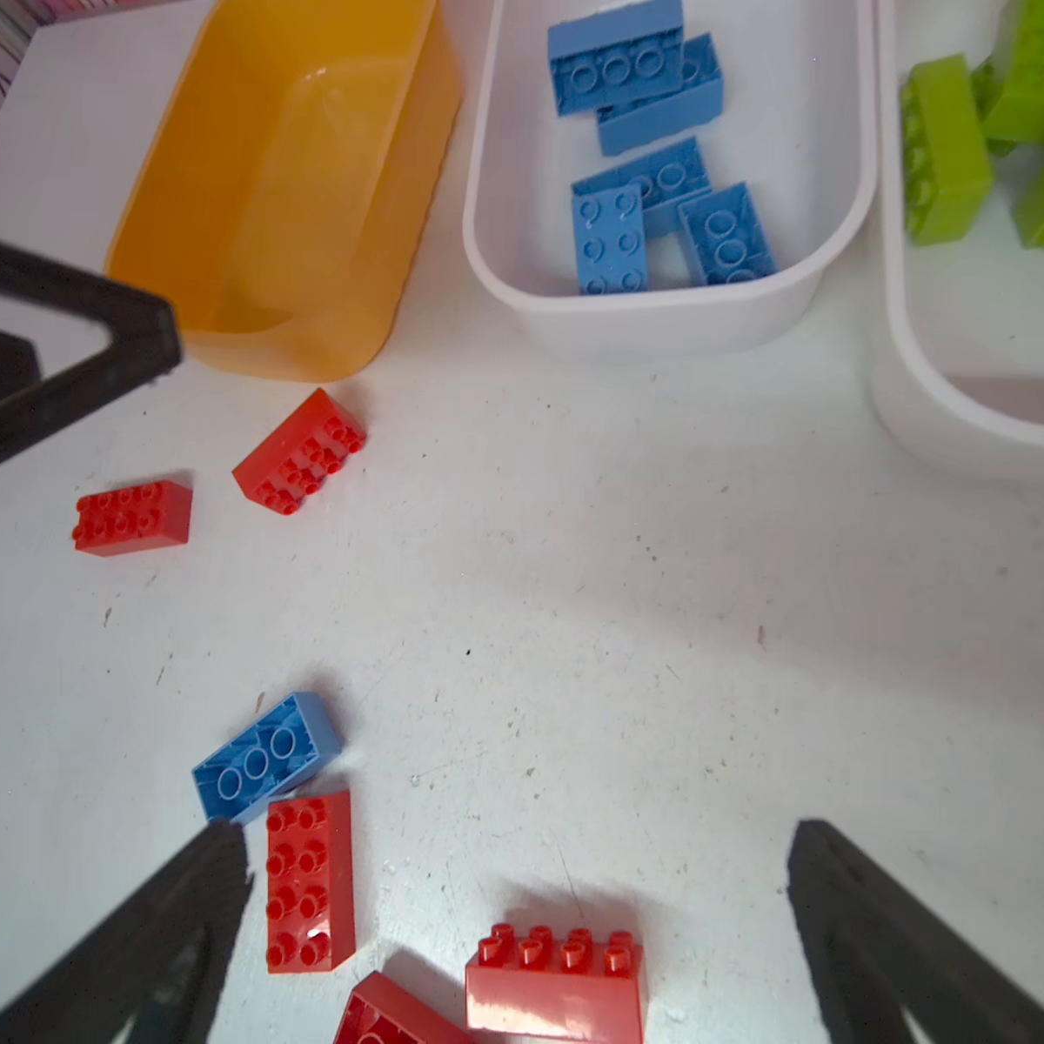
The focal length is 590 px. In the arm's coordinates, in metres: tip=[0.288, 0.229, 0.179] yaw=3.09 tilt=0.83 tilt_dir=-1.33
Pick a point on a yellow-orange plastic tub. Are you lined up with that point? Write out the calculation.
Yellow-orange plastic tub: pixel (274, 219)
Spot straight below the gripper: (624, 772)
Gap right in the picture ≈ -0.207 m
Gap up in the picture ≈ 0.318 m
Picture right, in the arm's axes = (cos(yaw), sin(yaw)) = (cos(3.09), sin(3.09)) = (-0.999, 0.052)
Picture up, in the arm's axes = (-sin(yaw), cos(yaw)) = (-0.052, -0.999)
Move = gap right × picture right + gap up × picture up = -0.207 × (-0.999, 0.052) + 0.318 × (-0.052, -0.999) = (0.190, -0.328) m
New position = tip + move = (0.288, 0.229) + (0.190, -0.328) = (0.478, -0.099) m
Length of the move = √(0.190² + (-0.328)²) = 0.379 m
Lined up (within 0.02 m)? 0.379 ≥ 0.02, so no
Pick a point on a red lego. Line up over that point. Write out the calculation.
Red lego: pixel (314, 440)
Spot straight below the gripper: (624, 772)
Gap right in the picture ≈ -0.145 m
Gap up in the picture ≈ 0.151 m
Picture right, in the arm's axes = (cos(yaw), sin(yaw)) = (cos(3.09), sin(3.09)) = (-0.999, 0.052)
Picture up, in the arm's axes = (-sin(yaw), cos(yaw)) = (-0.052, -0.999)
Move = gap right × picture right + gap up × picture up = -0.145 × (-0.999, 0.052) + 0.151 × (-0.052, -0.999) = (0.137, -0.158) m
New position = tip + move = (0.288, 0.229) + (0.137, -0.158) = (0.425, 0.071) m
Length of the move = √(0.137² + (-0.158)²) = 0.209 m
Lined up before the move (within 0.02 m)? 0.209 ≥ 0.02, so no
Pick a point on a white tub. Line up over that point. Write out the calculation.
White tub: pixel (790, 139)
Spot straight below the gripper: (624, 772)
Gap right in the picture ≈ 0.104 m
Gap up in the picture ≈ 0.281 m
Picture right, in the arm's axes = (cos(yaw), sin(yaw)) = (cos(3.09), sin(3.09)) = (-0.999, 0.052)
Picture up, in the arm's axes = (-sin(yaw), cos(yaw)) = (-0.052, -0.999)
Move = gap right × picture right + gap up × picture up = 0.104 × (-0.999, 0.052) + 0.281 × (-0.052, -0.999) = (-0.119, -0.275) m
New position = tip + move = (0.288, 0.229) + (-0.119, -0.275) = (0.169, -0.046) m
Length of the move = √((-0.119)² + (-0.275)²) = 0.300 m
Lined up before the move (within 0.02 m)? 0.300 ≥ 0.02, so no
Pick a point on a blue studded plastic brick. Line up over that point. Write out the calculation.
Blue studded plastic brick: pixel (279, 752)
Spot straight below the gripper: (624, 772)
Gap right in the picture ≈ -0.158 m
Gap up in the picture ≈ 0.008 m
Picture right, in the arm's axes = (cos(yaw), sin(yaw)) = (cos(3.09), sin(3.09)) = (-0.999, 0.052)
Picture up, in the arm's axes = (-sin(yaw), cos(yaw)) = (-0.052, -0.999)
Move = gap right × picture right + gap up × picture up = -0.158 × (-0.999, 0.052) + 0.008 × (-0.052, -0.999) = (0.157, -0.016) m
New position = tip + move = (0.288, 0.229) + (0.157, -0.016) = (0.445, 0.213) m
Length of the move = √(0.157² + (-0.016)²) = 0.158 m
Lined up before the move (within 0.02 m)? 0.158 ≥ 0.02, so no
